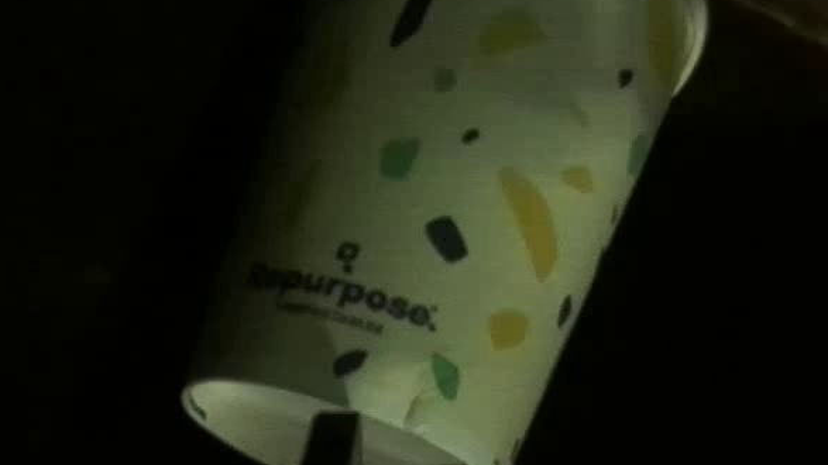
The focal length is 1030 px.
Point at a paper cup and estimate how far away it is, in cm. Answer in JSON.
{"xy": [511, 14], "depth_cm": 17.8}
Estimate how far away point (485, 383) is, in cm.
17.2
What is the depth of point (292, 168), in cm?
17.8
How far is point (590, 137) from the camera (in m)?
0.183
